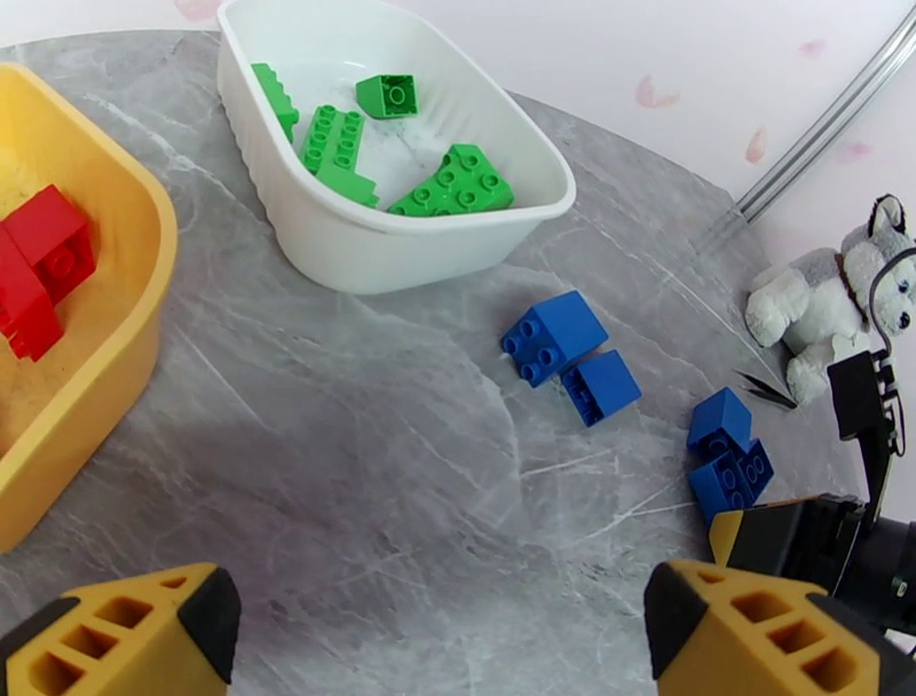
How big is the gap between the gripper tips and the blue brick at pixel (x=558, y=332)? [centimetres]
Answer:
From the end effector fingertips to the blue brick at pixel (x=558, y=332) it is 15.9 centimetres.
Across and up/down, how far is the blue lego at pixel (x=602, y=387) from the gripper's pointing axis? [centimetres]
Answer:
To line the gripper up with the blue lego at pixel (x=602, y=387) in its own frame, it should move 8.2 centimetres to the right and 4.2 centimetres down.
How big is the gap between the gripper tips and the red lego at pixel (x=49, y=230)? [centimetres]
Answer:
From the end effector fingertips to the red lego at pixel (x=49, y=230) it is 19.6 centimetres.
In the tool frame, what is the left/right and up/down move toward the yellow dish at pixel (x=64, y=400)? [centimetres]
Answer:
Aligning the claw with the yellow dish at pixel (x=64, y=400) in the tool frame takes 9.8 centimetres to the left and 3.3 centimetres up.
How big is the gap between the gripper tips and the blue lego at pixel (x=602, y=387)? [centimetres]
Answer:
From the end effector fingertips to the blue lego at pixel (x=602, y=387) it is 17.8 centimetres.
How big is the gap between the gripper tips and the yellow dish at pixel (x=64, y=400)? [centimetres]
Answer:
From the end effector fingertips to the yellow dish at pixel (x=64, y=400) it is 10.6 centimetres.
